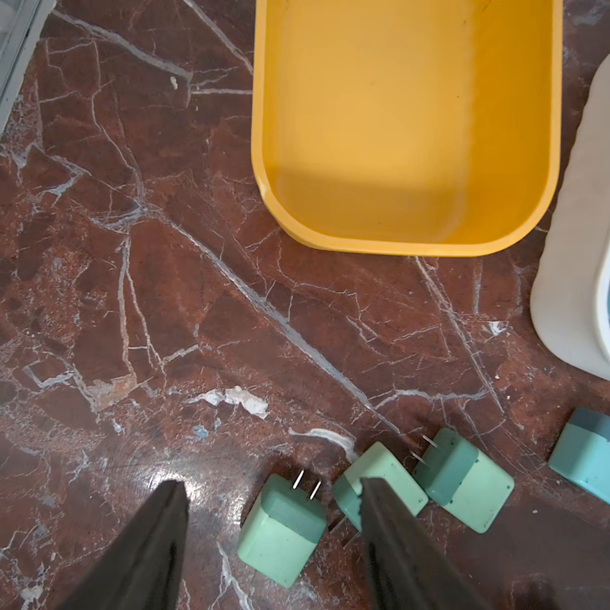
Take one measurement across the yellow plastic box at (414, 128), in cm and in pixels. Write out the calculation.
Physical span ≈ 16.2 cm
Opposite edges: (252, 128), (559, 128)
Span in the image = 559 - 252 = 307 px
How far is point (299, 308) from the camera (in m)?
0.239
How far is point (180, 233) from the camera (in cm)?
23.8
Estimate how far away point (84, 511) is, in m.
0.230
